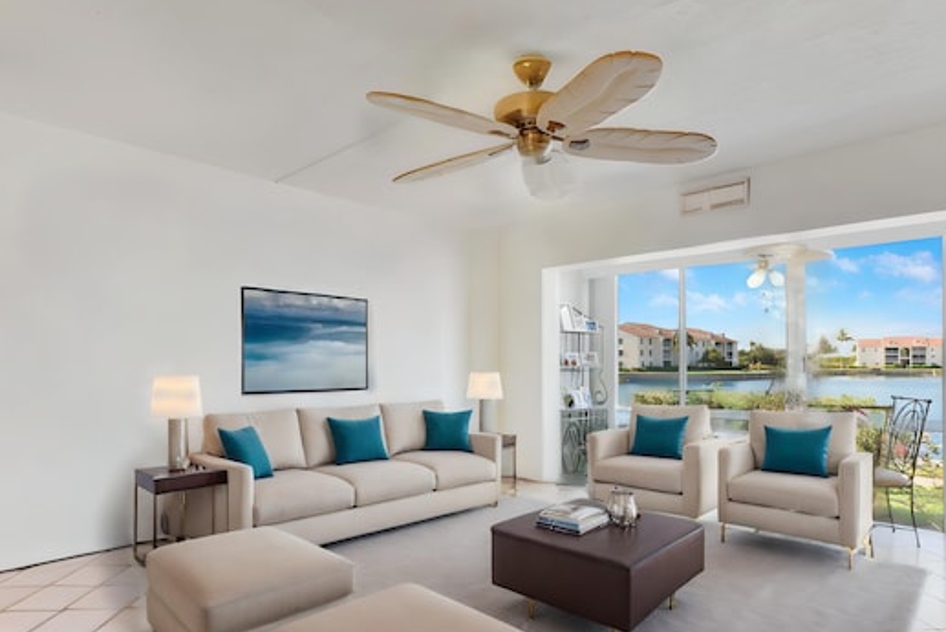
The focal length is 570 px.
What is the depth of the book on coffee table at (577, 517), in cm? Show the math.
Edges: (536, 525), (606, 508)
Physical size ≈ 37.7 cm
Size in the image = √((606 − 536)² + (525 − 508)²) = 72 px
Depth = focal length × physical size ÷ size in the image = 570 × 37.7 ÷ 72 = 298.5 cm
